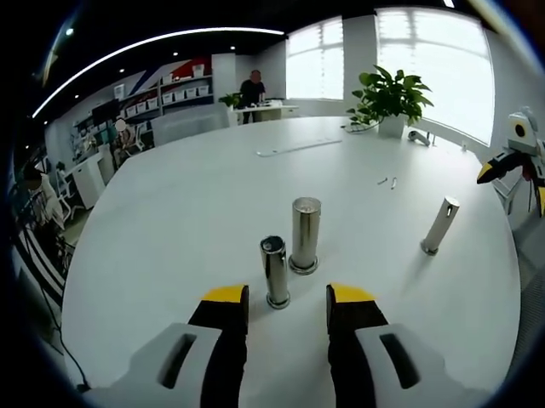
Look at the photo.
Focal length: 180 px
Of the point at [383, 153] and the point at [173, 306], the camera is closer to the point at [173, 306].
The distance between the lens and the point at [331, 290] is 99 millimeters.
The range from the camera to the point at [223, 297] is 88 millimeters.
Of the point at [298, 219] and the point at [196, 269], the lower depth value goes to the point at [298, 219].
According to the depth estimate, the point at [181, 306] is 114 millimeters from the camera.
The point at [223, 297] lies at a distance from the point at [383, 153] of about 525 millimeters.
